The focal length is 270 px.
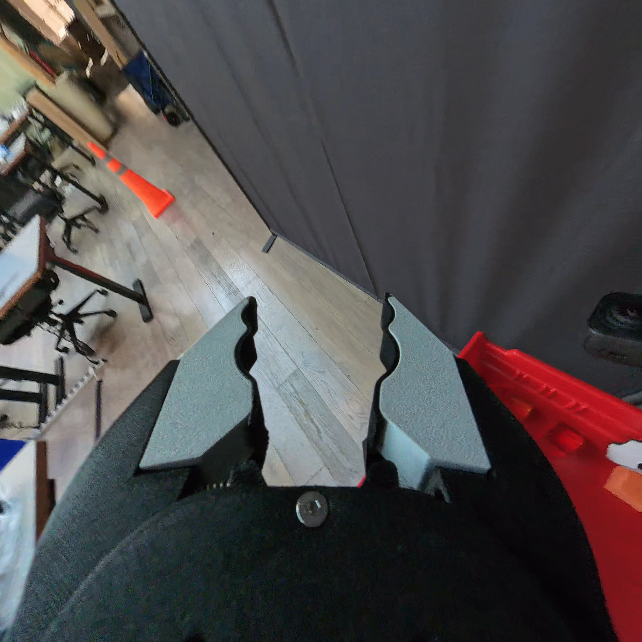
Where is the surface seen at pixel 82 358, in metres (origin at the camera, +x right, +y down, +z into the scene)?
(-2.097, 0.331, 2.371)

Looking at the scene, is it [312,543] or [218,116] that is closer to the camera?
[312,543]

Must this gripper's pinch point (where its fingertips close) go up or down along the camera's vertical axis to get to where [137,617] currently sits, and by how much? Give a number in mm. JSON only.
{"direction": "down", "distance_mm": 57}

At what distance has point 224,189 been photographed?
2.468 meters

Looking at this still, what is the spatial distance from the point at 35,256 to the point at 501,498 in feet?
7.640

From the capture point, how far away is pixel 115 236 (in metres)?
3.082

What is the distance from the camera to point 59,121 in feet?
13.392

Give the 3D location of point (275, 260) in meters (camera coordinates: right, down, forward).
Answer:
(-0.312, -0.412, 1.827)

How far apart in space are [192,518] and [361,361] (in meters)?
1.282

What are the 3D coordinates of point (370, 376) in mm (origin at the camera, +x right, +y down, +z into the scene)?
(230, 257, 1258)

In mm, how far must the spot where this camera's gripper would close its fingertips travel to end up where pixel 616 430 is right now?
288

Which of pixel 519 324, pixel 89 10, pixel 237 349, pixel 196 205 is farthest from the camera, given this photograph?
pixel 89 10

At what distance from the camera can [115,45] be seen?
11.897ft

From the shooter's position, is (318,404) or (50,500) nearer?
(50,500)

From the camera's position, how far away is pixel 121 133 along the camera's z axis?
4.659m

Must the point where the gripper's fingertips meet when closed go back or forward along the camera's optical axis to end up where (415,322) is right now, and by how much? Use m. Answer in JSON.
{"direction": "back", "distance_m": 0.045}

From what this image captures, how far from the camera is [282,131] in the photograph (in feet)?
2.519

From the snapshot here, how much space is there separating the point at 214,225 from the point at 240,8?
1940 millimetres

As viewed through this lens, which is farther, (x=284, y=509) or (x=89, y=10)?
(x=89, y=10)

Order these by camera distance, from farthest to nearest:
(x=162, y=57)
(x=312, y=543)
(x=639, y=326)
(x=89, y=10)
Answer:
(x=89, y=10), (x=162, y=57), (x=639, y=326), (x=312, y=543)

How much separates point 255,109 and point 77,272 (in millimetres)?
1923

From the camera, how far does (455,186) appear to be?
1.571 feet

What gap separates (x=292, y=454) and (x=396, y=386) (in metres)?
1.347

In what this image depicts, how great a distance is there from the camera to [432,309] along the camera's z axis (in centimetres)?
95.2

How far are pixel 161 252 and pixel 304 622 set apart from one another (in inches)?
116.10

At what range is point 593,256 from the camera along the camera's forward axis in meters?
0.395

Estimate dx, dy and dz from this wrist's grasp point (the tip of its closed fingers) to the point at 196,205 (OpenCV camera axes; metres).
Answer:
(-1.194, -1.094, 2.424)
